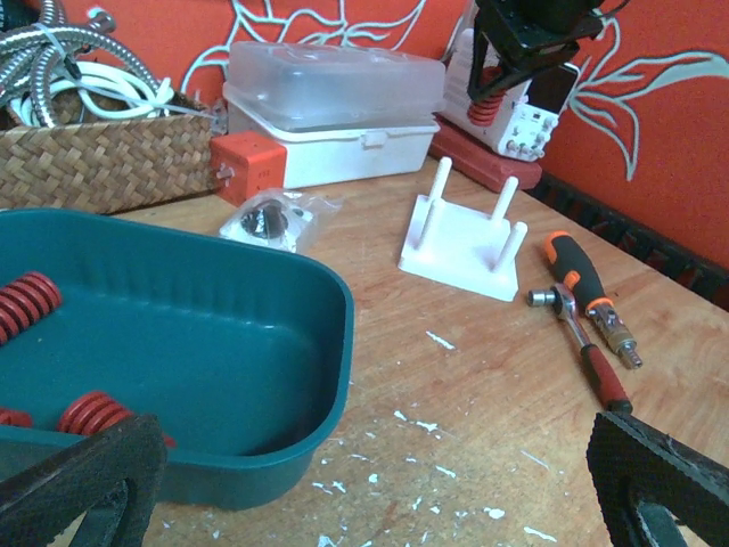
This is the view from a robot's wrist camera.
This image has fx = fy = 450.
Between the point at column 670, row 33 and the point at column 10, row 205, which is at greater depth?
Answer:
I think the point at column 670, row 33.
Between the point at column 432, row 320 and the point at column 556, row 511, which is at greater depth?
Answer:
I think the point at column 432, row 320.
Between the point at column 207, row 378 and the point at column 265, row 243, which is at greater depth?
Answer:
I think the point at column 265, row 243.
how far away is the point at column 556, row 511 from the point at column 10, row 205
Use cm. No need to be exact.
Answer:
Straight line: 44 cm.
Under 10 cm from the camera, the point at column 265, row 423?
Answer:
No
